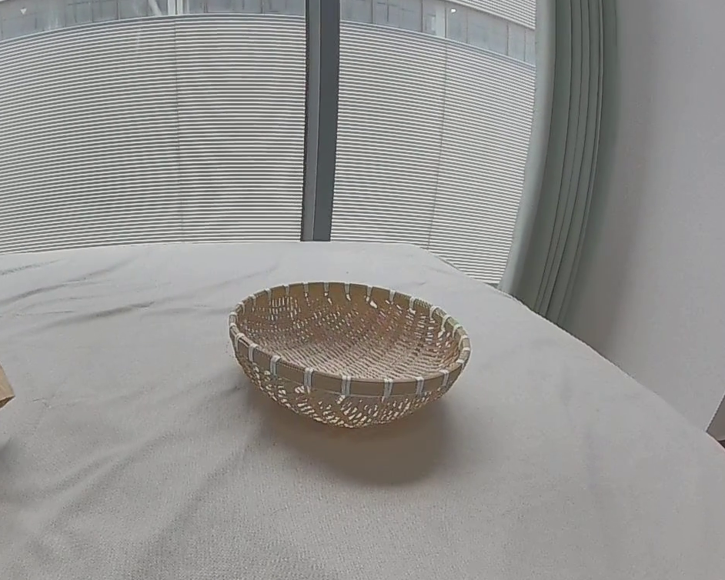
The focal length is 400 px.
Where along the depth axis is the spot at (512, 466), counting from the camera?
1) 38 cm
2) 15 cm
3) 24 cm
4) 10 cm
1
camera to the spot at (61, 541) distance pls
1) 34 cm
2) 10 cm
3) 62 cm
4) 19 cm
4
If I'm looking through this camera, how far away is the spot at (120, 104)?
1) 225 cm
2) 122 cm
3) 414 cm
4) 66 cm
2
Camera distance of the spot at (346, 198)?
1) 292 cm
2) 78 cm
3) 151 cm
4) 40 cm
3
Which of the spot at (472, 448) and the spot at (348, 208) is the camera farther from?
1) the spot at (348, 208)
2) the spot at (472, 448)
1
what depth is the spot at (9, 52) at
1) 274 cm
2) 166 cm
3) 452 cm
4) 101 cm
4
